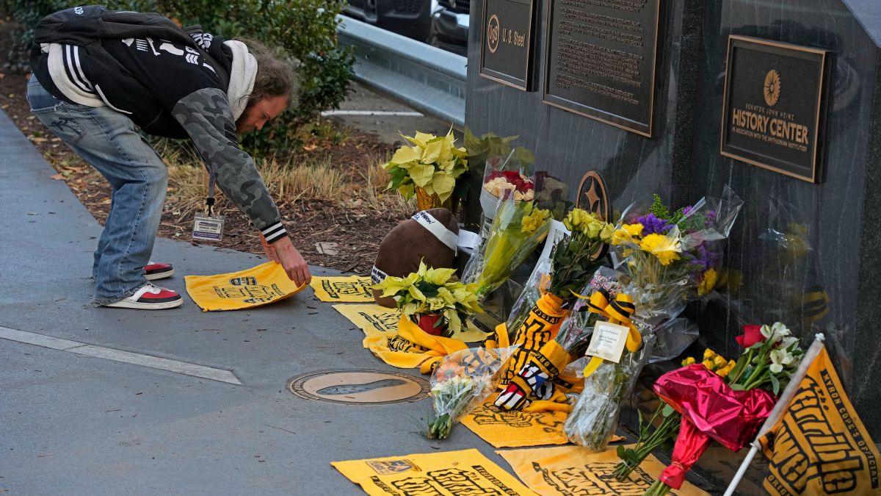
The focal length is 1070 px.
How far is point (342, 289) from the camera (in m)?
5.750
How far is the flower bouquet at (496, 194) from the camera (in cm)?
514.8
